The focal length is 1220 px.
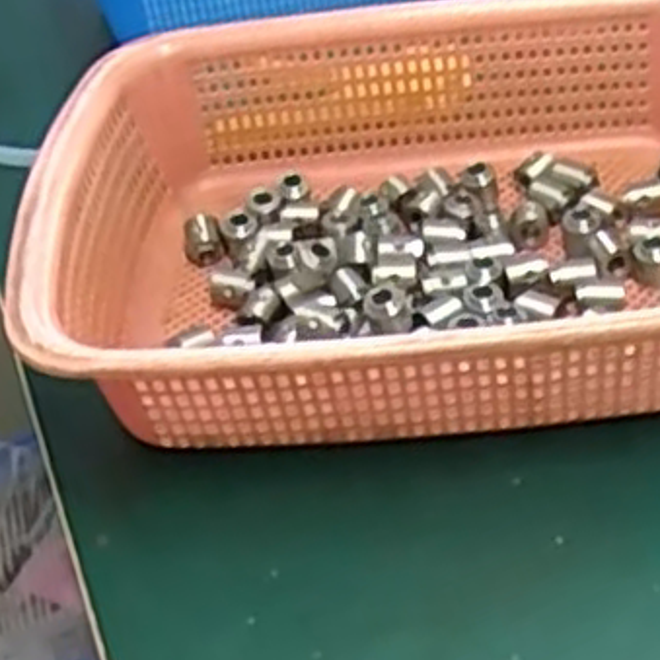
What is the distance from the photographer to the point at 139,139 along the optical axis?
55.3 cm

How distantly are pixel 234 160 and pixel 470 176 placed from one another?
11.6 cm

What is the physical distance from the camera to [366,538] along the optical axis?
423 mm

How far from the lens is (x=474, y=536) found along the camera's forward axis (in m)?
0.417

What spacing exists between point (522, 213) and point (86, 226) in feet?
0.601

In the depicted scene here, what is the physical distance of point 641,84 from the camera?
54.7cm

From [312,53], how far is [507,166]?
0.342 ft

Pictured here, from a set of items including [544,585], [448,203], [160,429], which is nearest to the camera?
[544,585]

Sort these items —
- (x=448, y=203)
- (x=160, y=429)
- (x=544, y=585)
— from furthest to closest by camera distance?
(x=448, y=203)
(x=160, y=429)
(x=544, y=585)

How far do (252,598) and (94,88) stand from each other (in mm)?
240

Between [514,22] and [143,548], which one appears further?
[514,22]

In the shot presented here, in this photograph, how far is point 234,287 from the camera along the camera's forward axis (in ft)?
1.696

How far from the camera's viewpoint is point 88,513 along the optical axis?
43.6 cm

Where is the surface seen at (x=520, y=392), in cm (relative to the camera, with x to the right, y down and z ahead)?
(6.6, 2.1, 41.7)

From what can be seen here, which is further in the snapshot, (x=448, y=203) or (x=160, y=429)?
(x=448, y=203)

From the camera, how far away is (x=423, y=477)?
439 mm

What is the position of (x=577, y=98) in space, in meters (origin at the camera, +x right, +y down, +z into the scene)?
(0.114, -0.107, 0.553)

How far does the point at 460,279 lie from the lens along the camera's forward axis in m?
0.495

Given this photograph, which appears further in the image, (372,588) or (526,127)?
(526,127)

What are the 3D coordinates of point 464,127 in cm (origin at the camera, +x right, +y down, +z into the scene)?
(6.3, -9.5, 56.6)

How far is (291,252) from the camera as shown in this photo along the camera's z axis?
514 mm

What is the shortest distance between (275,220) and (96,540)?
17.3cm

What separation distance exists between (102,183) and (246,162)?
0.086m
